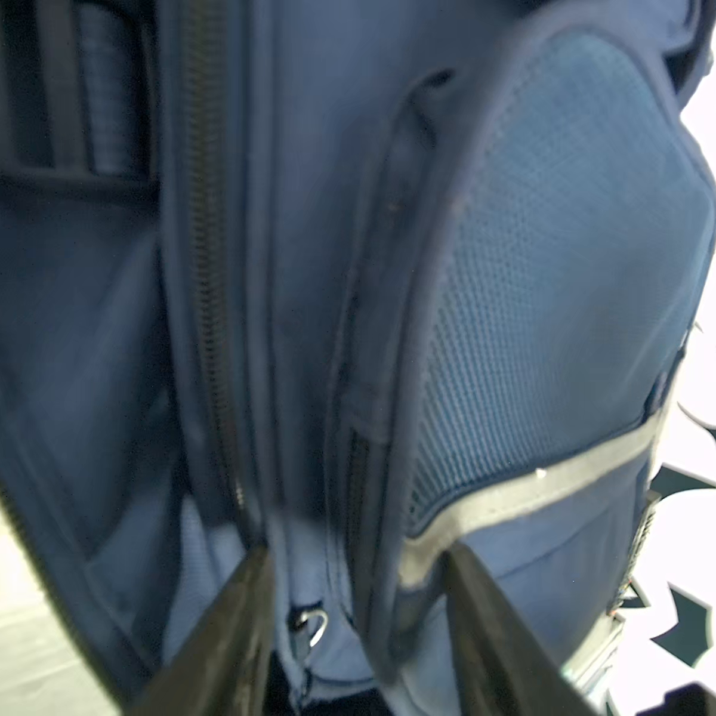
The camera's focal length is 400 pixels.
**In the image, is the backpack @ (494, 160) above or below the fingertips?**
above

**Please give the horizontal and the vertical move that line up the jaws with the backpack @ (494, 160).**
2.4 cm to the right, then 8.4 cm up

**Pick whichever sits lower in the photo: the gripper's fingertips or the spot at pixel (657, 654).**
the spot at pixel (657, 654)

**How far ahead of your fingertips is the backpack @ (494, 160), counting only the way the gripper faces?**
1.2 cm

